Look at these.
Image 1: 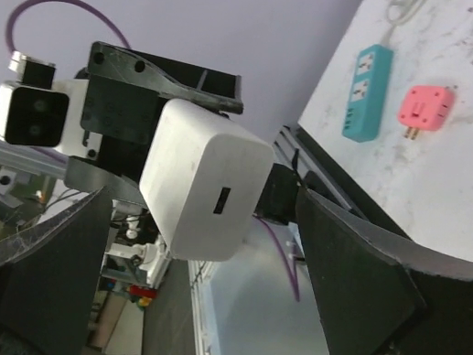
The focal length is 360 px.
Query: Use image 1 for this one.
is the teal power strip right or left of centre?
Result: right
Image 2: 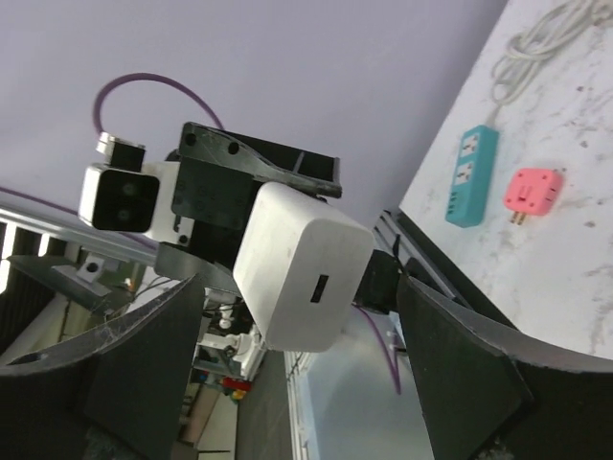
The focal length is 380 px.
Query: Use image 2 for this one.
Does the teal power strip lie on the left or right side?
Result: right
